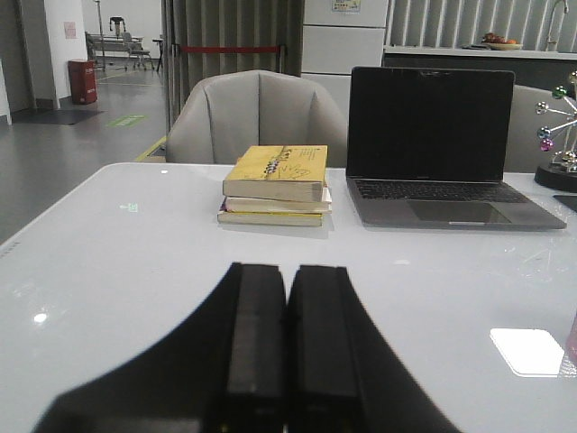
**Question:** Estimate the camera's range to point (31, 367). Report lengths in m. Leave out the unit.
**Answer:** 0.365

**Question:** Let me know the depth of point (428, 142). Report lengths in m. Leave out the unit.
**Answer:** 0.829

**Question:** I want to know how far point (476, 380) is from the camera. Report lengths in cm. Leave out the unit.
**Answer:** 36.8

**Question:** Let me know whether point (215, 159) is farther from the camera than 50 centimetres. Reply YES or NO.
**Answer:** YES

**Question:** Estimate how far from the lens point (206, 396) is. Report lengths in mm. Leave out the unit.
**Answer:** 65

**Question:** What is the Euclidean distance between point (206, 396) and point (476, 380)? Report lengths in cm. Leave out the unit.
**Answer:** 36.8

